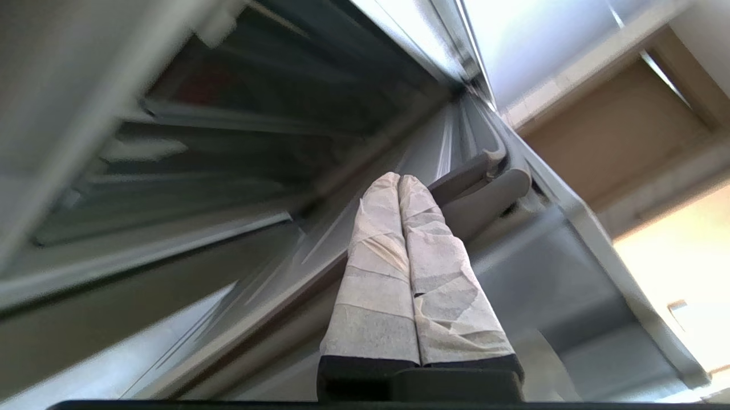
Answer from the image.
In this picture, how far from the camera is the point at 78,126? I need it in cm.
22.6cm
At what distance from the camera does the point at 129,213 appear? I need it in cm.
38.4cm
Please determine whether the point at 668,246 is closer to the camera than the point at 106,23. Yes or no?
no
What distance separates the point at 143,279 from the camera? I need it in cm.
41.6cm
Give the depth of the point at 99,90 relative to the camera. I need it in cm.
21.2cm
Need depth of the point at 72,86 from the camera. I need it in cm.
19.6cm
